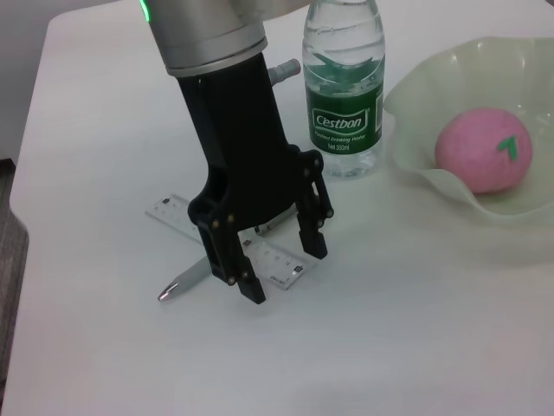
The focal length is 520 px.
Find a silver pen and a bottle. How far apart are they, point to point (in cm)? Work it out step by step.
Silver pen: at (183, 279), depth ~ 37.0 cm
Bottle: at (344, 87), depth ~ 37.1 cm
Difference in the image plane ~ 17.7 cm
Depth difference = 37.1 - 37.0 = 0.1 cm
Straight-line distance = sqrt(difference in the image plane**2 + depth difference**2) = sqrt(17.7**2 + 0.1**2) = 17.7 cm
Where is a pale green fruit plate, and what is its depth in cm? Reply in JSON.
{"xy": [430, 176], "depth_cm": 36.6}
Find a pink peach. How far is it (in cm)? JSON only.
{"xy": [482, 150], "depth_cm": 36.9}
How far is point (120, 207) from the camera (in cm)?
44.1
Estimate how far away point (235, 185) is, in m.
0.276
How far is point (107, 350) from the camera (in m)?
0.343
